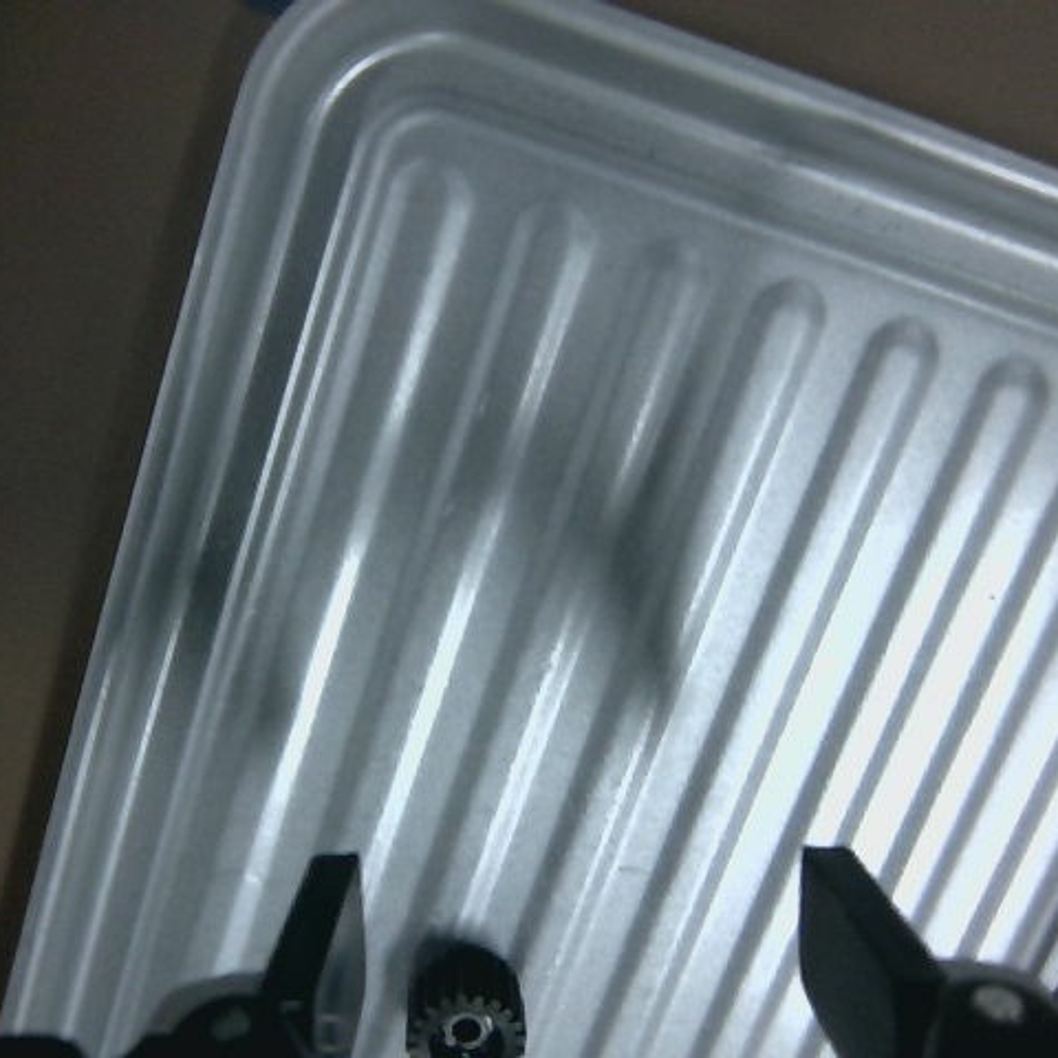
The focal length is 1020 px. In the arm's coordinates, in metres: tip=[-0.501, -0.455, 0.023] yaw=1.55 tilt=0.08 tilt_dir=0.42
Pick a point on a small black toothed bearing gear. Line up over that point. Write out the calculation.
Small black toothed bearing gear: pixel (466, 1001)
Spot straight below the gripper: (565, 831)
Offset right in the image ≈ -0.018 m
Offset up in the image ≈ -0.026 m
Image right, in the arm's axes = (cos(yaw), sin(yaw)) = (cos(1.55), sin(1.55)) = (0.021, 1.000)
Image up, in the arm's axes = (-sin(yaw), cos(yaw)) = (-1.000, 0.021)
Move = offset right × image right + offset up × image up = -0.018 × (0.021, 1.000) + (-0.026) × (-1.000, 0.021) = (0.026, -0.019) m
New position = tip + move = (-0.501, -0.455) + (0.026, -0.019) = (-0.475, -0.474) m
Distance to move = √(0.026² + (-0.019)²) = 0.032 m
Already lined up (within 0.02 m)? 0.032 ≥ 0.02, so no
